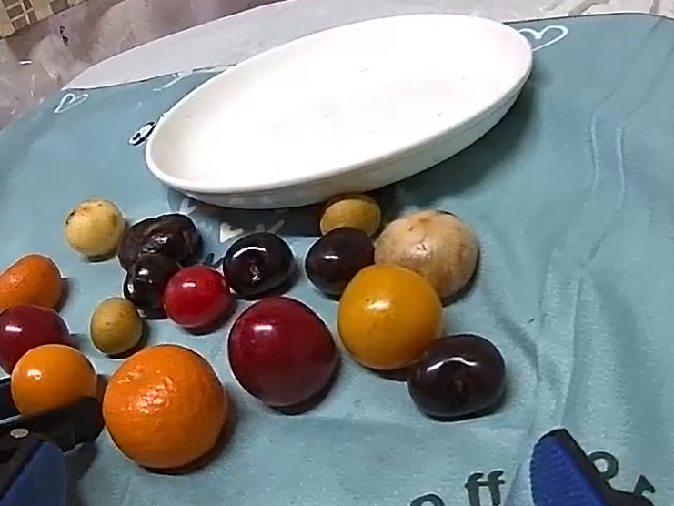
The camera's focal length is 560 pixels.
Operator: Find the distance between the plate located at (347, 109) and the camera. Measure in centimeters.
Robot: 37.4 centimeters
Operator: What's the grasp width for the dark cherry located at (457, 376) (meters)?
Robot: 0.031 meters
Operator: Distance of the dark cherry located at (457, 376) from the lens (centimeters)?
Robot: 16.6 centimeters
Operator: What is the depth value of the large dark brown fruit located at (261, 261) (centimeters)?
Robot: 25.1 centimeters
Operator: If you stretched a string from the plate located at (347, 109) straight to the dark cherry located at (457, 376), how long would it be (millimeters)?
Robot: 255 millimeters
